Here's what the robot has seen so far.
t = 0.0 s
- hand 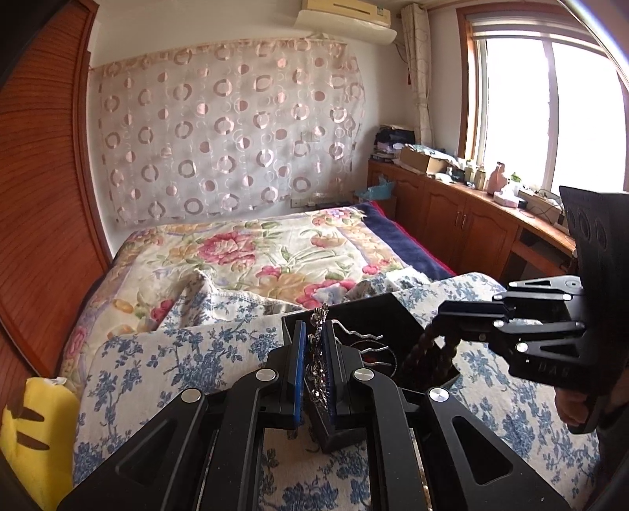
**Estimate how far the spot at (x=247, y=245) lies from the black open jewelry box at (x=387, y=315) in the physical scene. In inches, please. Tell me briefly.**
35.9 inches

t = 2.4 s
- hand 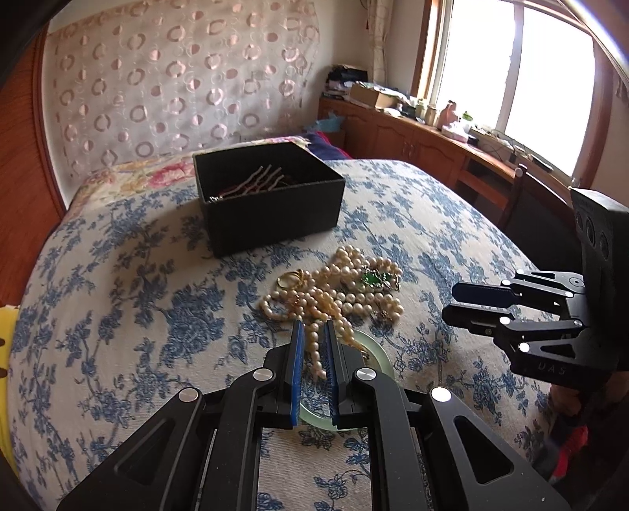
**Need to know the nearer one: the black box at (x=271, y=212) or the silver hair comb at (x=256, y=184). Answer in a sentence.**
The black box is closer.

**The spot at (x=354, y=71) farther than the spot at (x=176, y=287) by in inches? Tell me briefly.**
About 55.4 inches further away.

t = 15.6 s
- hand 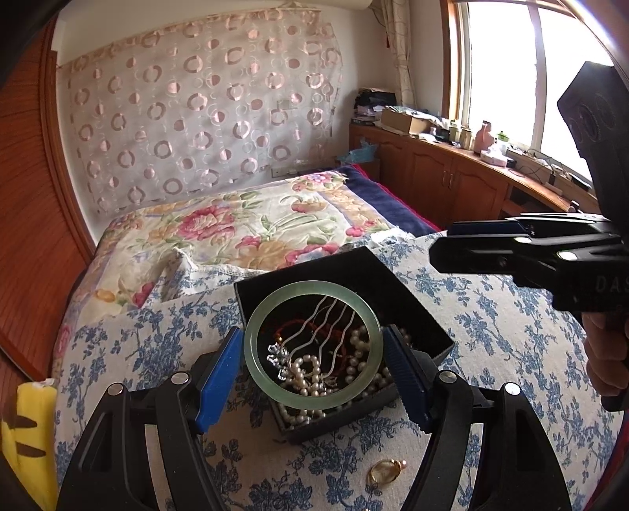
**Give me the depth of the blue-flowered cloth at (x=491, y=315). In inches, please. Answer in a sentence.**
I'd say 8.8 inches.

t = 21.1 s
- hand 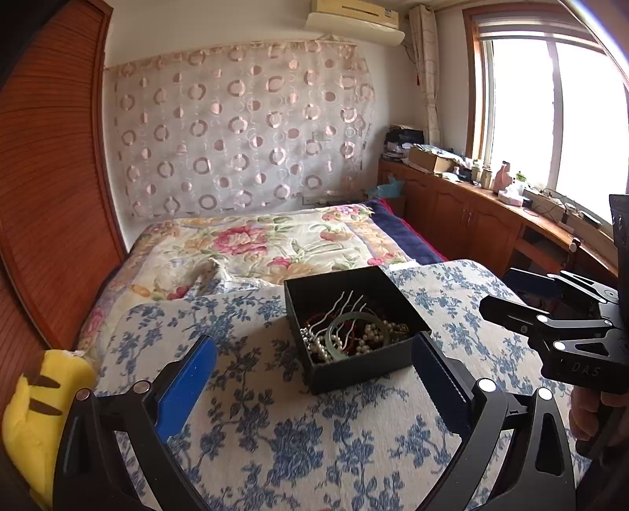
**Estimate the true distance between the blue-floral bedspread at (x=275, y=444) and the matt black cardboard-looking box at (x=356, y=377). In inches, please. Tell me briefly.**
Somewhere around 4.0 inches.

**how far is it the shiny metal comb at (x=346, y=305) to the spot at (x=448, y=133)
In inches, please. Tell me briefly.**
Roughly 83.9 inches in a straight line.

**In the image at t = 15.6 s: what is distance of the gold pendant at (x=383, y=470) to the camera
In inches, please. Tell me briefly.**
4.7 inches.

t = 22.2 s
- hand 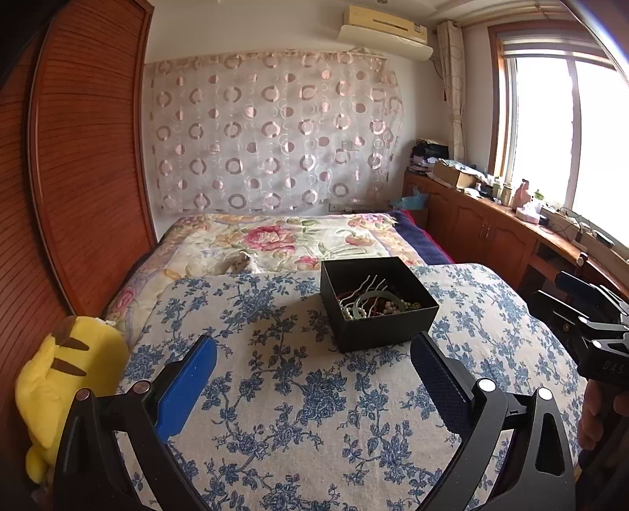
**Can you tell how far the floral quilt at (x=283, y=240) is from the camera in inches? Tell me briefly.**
Close to 47.3 inches.

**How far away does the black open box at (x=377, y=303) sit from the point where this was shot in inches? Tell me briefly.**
Maybe 13.4 inches.

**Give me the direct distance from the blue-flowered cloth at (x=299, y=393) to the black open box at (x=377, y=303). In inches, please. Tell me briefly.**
Somewhere around 6.8 inches.

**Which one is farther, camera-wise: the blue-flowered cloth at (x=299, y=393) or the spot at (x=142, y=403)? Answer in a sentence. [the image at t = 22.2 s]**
The blue-flowered cloth at (x=299, y=393) is farther.

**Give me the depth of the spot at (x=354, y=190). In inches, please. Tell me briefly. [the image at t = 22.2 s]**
84.5 inches, roughly.

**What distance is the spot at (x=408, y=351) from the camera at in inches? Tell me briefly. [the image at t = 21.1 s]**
Roughly 8.7 inches.

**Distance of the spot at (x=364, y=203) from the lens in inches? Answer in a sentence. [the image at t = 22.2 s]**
It's about 86.8 inches away.

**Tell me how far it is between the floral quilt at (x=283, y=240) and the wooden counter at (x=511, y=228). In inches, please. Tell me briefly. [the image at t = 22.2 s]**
Around 52.4 inches, point to point.

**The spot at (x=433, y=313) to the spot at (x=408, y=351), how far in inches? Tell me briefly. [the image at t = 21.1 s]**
Roughly 4.8 inches in a straight line.

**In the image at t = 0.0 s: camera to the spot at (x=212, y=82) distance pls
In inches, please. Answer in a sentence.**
I'd estimate 51.5 inches.

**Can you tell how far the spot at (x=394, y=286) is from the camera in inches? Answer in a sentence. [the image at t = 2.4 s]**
I'd estimate 7.7 inches.

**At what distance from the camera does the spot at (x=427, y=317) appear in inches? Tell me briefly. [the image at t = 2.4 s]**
Close to 7.1 inches.

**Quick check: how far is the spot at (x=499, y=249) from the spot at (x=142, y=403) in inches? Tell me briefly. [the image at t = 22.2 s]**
Just about 65.4 inches.

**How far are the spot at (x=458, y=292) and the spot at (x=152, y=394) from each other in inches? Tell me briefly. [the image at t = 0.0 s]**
roughly 17.9 inches

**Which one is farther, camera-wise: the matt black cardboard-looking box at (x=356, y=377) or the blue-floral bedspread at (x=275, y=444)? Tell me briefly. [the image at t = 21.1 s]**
Farther: the matt black cardboard-looking box

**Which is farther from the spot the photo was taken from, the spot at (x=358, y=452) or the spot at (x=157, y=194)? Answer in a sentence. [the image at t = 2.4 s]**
It's the spot at (x=157, y=194).

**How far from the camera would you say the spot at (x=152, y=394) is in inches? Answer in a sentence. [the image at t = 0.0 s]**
I'd say 7.5 inches.

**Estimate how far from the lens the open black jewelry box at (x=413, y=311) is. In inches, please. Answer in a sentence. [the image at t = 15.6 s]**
The open black jewelry box at (x=413, y=311) sits about 7.0 inches away.

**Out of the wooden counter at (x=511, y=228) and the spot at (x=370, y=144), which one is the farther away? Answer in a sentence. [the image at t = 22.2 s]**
The more distant is the spot at (x=370, y=144).

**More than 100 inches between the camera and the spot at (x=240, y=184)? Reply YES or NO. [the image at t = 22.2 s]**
NO

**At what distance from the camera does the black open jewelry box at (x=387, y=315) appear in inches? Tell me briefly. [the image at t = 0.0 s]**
Close to 10.3 inches.

